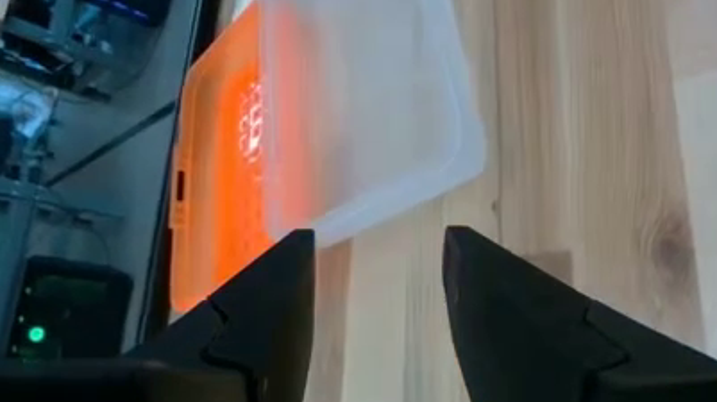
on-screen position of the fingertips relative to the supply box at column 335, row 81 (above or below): below
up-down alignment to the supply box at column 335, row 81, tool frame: down: 0.029 meters
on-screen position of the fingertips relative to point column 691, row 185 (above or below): below
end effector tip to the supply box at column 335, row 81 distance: 0.280 meters
